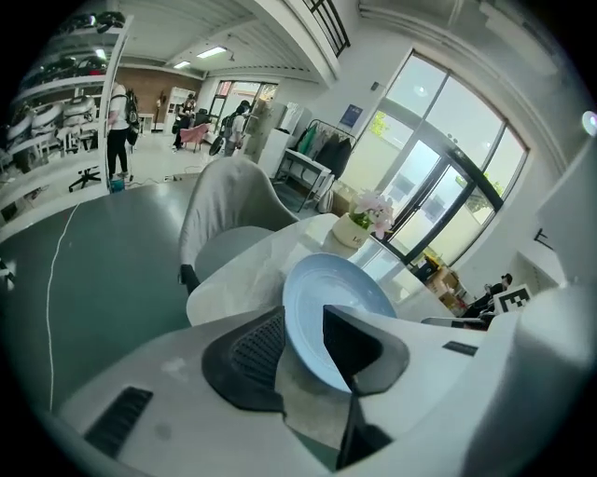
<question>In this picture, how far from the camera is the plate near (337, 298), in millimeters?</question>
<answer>256 millimeters</answer>
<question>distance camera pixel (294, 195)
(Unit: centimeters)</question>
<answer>253 centimeters</answer>
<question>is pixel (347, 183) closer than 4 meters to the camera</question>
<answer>Yes</answer>
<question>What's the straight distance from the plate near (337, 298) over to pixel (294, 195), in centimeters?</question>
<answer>246 centimeters</answer>
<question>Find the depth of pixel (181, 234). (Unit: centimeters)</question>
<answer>29 centimeters</answer>
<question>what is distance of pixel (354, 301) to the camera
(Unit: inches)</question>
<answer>10 inches</answer>
